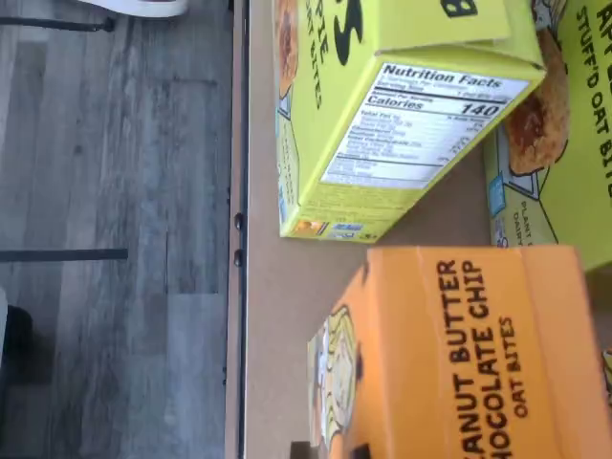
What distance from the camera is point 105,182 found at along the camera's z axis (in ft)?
3.383

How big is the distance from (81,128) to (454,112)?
3.335 feet

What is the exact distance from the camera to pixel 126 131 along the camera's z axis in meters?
1.069

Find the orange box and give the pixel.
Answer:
(458, 355)

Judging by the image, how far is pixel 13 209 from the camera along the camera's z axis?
0.992 meters

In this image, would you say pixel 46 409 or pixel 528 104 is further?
pixel 46 409

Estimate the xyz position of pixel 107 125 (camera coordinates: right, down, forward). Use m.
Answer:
(-0.380, -0.210, 1.067)

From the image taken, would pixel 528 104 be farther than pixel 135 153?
No

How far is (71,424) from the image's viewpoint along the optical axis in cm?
89.7

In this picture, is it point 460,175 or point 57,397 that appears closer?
point 460,175

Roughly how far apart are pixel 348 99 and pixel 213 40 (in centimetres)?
107.4

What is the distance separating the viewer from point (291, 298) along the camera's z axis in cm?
27.4

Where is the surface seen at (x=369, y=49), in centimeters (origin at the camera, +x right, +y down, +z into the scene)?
(1.4, -4.9, 14.9)

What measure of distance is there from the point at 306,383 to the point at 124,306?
77.1 cm

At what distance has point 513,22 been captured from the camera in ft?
0.498

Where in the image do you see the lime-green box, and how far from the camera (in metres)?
(401, 106), 0.167 metres

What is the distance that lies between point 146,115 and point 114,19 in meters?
0.223

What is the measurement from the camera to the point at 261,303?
0.272m

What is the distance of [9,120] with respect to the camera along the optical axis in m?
1.046
